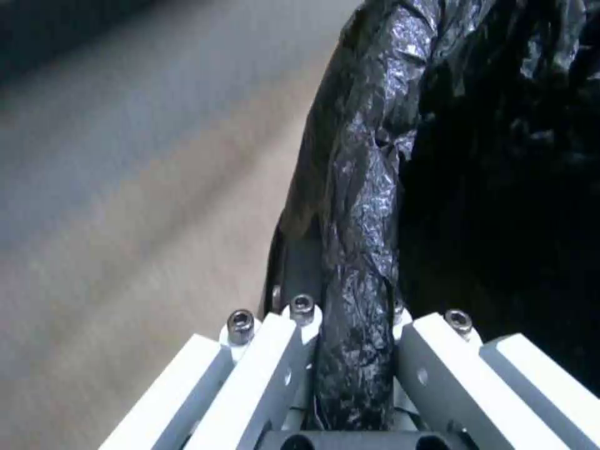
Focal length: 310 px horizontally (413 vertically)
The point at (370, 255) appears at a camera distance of 3.9 in.
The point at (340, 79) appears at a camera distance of 5.6 in.
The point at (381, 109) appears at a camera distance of 4.4 in.
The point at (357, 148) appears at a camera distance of 4.4 in.
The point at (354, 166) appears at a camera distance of 4.3 in.
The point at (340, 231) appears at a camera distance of 4.1 in.
